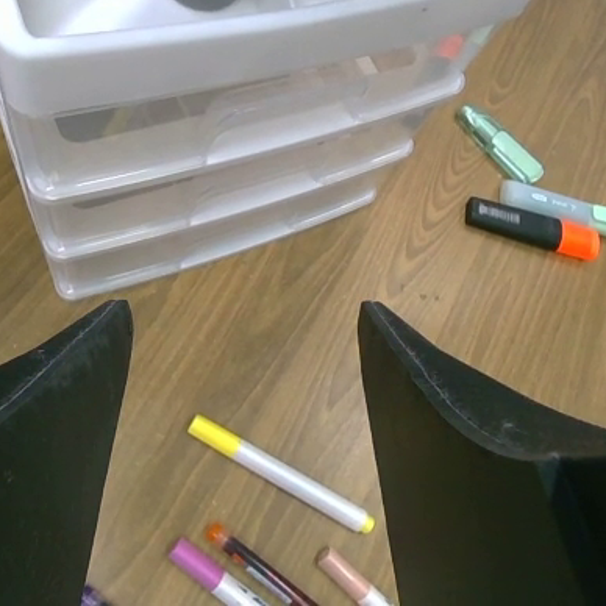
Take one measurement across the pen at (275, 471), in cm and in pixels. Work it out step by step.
Actual span: about 12.2 cm
Edges: (191, 422), (372, 528)
Span in the image = sqrt((372 - 191)^2 + (528 - 422)^2) = 210 px
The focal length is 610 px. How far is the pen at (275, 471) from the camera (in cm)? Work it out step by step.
Distance = focal length * actual span / span in the image = 610 * 12.2 / 210 = 35.4 cm
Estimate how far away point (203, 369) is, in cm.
38.0
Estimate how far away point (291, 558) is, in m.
0.35
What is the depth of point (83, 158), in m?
0.25
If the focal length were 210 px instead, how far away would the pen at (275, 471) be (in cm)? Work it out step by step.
Distance = focal length * actual span / span in the image = 210 * 12.2 / 210 = 12.2 cm
